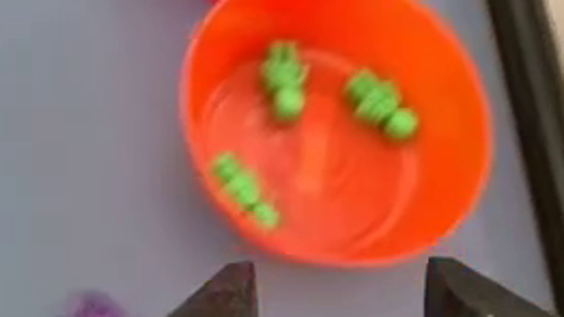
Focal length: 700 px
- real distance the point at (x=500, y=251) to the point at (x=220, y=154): 12.8 centimeters
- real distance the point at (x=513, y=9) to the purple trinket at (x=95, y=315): 23.4 centimeters
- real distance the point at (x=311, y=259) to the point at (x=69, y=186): 9.6 centimeters
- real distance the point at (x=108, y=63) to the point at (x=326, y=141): 9.4 centimeters
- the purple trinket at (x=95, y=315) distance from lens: 24.5 centimeters
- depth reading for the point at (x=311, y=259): 23.3 centimeters
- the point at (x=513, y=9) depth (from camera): 33.6 centimeters
